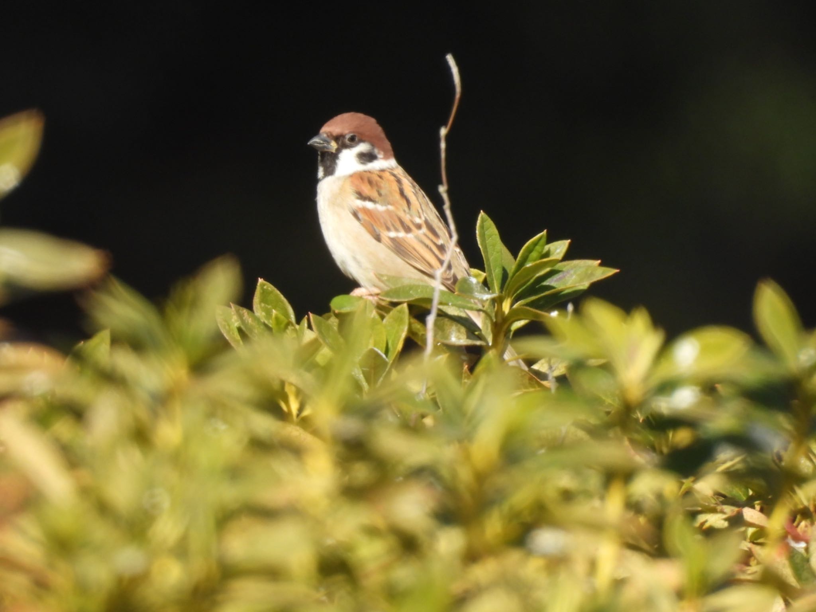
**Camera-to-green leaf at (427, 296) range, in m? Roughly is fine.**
0.69m

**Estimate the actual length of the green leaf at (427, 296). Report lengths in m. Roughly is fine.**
0.04m

